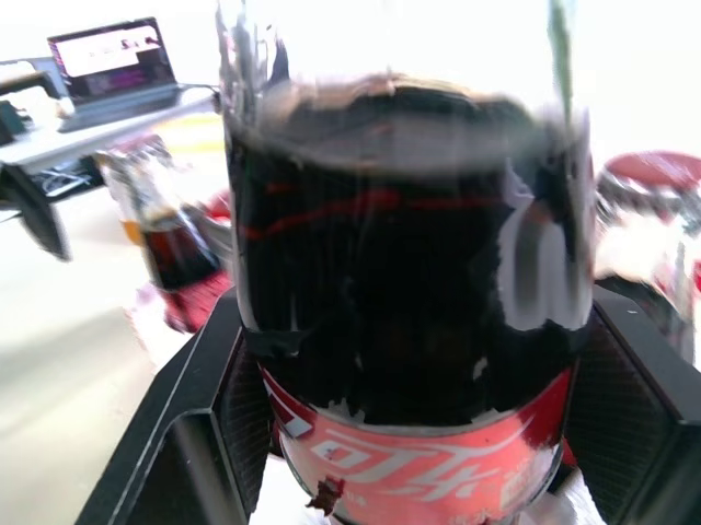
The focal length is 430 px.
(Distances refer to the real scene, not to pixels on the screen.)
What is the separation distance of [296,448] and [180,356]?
0.075 ft

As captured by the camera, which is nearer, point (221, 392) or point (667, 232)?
point (221, 392)

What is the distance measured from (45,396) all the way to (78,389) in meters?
0.027

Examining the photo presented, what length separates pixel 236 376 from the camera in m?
0.062

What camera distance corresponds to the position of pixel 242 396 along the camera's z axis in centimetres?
6.3

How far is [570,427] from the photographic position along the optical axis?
0.071 meters

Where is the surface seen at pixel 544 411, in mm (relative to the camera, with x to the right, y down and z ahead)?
(29, 22, 62)

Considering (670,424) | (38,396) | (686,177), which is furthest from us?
(38,396)

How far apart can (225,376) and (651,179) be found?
0.121 m

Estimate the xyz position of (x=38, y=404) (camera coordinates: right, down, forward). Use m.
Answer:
(-0.239, 0.110, 0.330)

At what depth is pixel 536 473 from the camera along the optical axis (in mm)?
66

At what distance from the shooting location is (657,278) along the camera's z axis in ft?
0.417

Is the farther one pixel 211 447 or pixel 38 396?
pixel 38 396

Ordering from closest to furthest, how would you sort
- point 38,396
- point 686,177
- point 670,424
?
1. point 670,424
2. point 686,177
3. point 38,396

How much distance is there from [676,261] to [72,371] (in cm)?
40.9

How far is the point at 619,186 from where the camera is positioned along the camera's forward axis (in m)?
0.120

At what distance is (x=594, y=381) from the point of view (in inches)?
2.66

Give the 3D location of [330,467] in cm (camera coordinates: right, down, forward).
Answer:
(-0.2, 3.0, 6.2)

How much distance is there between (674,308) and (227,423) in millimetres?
137

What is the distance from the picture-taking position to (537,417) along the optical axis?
6.1 cm

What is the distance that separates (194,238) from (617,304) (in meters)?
0.191

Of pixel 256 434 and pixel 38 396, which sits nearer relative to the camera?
pixel 256 434

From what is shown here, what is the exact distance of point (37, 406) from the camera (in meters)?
0.329
